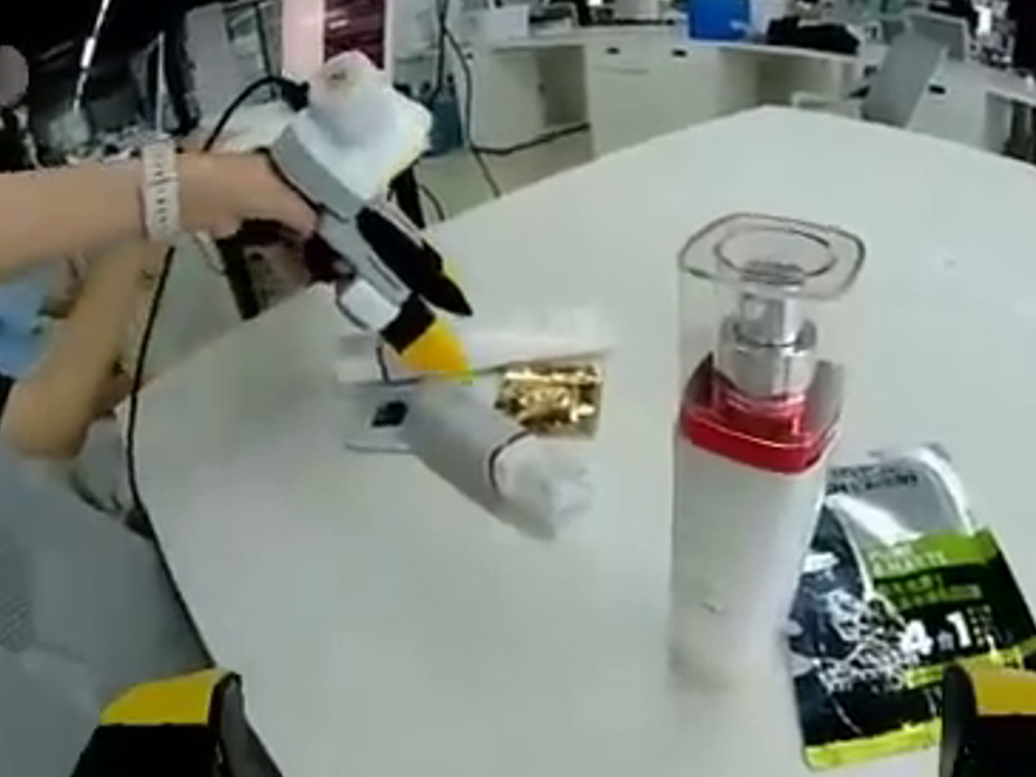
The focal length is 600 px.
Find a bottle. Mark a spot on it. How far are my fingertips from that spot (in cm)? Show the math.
Where the fingertips would meet: pixel (641, 656), depth ≈ 12.8 cm
Bottle: pixel (761, 274), depth ≈ 12.3 cm
Ahead = object depth - fingertip depth = 12.3 - 12.8 = -0.5 cm
Right of the fingertips ≈ 2.5 cm
Down from the fingertips ≈ -8.5 cm
Total distance = √(ahead² + right² + down²) = √((-0.5)² + 2.5² + (-8.5)²) = 8.9 cm
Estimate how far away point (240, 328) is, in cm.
49.4
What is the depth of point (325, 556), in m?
0.279
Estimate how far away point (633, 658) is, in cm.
22.7
